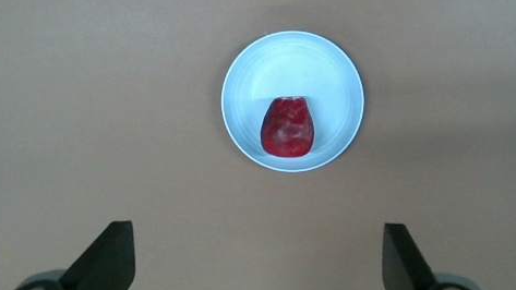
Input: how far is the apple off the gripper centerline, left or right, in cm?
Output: right by 1.3 cm
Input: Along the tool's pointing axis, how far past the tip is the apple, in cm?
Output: approximately 38.2 cm
